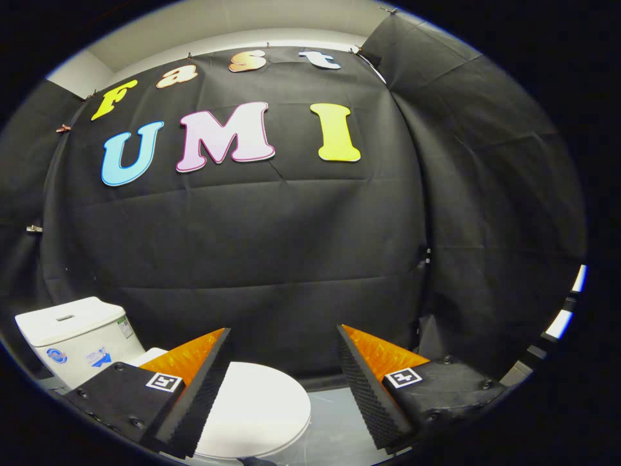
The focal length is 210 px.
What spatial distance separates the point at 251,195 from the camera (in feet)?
1.897

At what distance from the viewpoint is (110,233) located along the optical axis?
1.489ft

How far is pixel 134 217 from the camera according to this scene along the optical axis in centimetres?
48.4

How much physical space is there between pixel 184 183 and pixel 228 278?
357 mm

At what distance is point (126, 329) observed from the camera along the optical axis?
0.351 m

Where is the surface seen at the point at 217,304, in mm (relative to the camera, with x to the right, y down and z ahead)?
(-270, 244, 537)

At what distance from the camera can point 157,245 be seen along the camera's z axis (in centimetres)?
50.4

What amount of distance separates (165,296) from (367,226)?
693 mm

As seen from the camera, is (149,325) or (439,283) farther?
(439,283)

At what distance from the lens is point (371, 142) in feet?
2.262

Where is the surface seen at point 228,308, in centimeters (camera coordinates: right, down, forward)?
(-23.8, 25.7, 54.4)

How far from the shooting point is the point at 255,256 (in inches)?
22.53

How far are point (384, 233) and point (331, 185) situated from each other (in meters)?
0.254

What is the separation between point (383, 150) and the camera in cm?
69.9

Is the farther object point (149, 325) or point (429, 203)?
point (429, 203)

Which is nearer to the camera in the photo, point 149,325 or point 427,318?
point 149,325

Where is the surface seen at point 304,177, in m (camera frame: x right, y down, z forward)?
(-0.016, -0.194, 0.618)

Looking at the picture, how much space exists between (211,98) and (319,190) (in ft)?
1.955

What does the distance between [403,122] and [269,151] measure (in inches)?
25.49

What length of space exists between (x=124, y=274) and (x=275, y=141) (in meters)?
0.716

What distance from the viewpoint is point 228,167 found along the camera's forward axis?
1.859 feet
